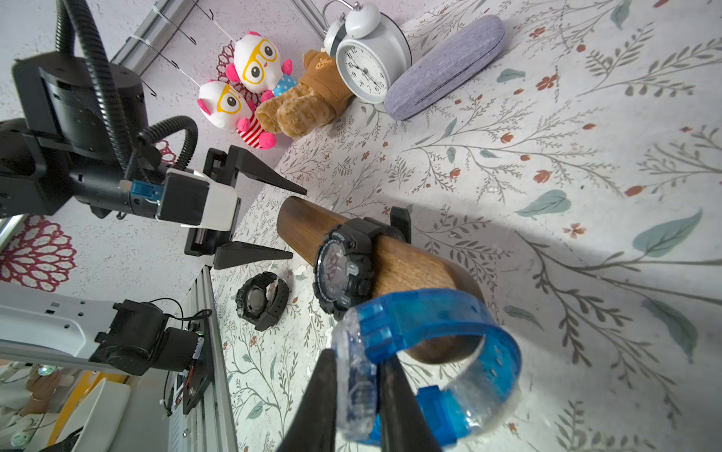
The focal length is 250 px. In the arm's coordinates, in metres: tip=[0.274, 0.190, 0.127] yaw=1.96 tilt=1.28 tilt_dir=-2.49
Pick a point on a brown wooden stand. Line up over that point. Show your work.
Brown wooden stand: pixel (410, 269)
Going straight down, the gripper lands at: (421, 386)
Offset right in the picture ≈ 0.011 m (as if seen from straight overhead; perspective puts the point's pixel left of the landing spot)
Offset up in the picture ≈ 0.048 m
Picture right, in the arm's axes = (cos(yaw), sin(yaw)) = (cos(1.96), sin(1.96)) = (-0.379, 0.925)
Picture up, in the arm's axes = (-sin(yaw), cos(yaw)) = (-0.925, -0.379)
Move = offset right × picture right + offset up × picture up = 0.011 × (-0.379, 0.925) + 0.048 × (-0.925, -0.379) = (-0.049, -0.008) m
Target = tip + move = (0.274, 0.190) + (-0.049, -0.008) = (0.225, 0.182) m
Distance to move = √((-0.049)² + (-0.008)²) = 0.050 m
Lined up before the move (within 0.02 m)? 0.050 ≥ 0.02, so no
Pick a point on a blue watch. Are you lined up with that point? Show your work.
Blue watch: pixel (389, 324)
Going straight down, the gripper lands at: (421, 386)
Offset right in the picture ≈ 0.022 m (as if seen from straight overhead; perspective puts the point's pixel left of the landing spot)
Offset up in the picture ≈ 0.006 m
Picture right, in the arm's axes = (cos(yaw), sin(yaw)) = (cos(1.96), sin(1.96)) = (-0.379, 0.925)
Picture up, in the arm's axes = (-sin(yaw), cos(yaw)) = (-0.925, -0.379)
Move = offset right × picture right + offset up × picture up = 0.022 × (-0.379, 0.925) + 0.006 × (-0.925, -0.379) = (-0.014, 0.018) m
Target = tip + move = (0.274, 0.190) + (-0.014, 0.018) = (0.260, 0.208) m
Distance to move = √((-0.014)² + 0.018²) = 0.023 m
Lined up (within 0.02 m)? 0.023 ≥ 0.02, so no
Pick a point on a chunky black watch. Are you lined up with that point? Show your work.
Chunky black watch: pixel (344, 274)
Going straight down, the gripper lands at: (421, 386)
Offset right in the picture ≈ -0.026 m
Offset up in the picture ≈ 0.054 m
Picture right, in the arm's axes = (cos(yaw), sin(yaw)) = (cos(1.96), sin(1.96)) = (-0.379, 0.925)
Picture up, in the arm's axes = (-sin(yaw), cos(yaw)) = (-0.925, -0.379)
Move = offset right × picture right + offset up × picture up = -0.026 × (-0.379, 0.925) + 0.054 × (-0.925, -0.379) = (-0.040, -0.045) m
Target = tip + move = (0.274, 0.190) + (-0.040, -0.045) = (0.234, 0.145) m
Distance to move = √((-0.040)² + (-0.045)²) = 0.060 m
Lined up (within 0.02 m)? 0.060 ≥ 0.02, so no
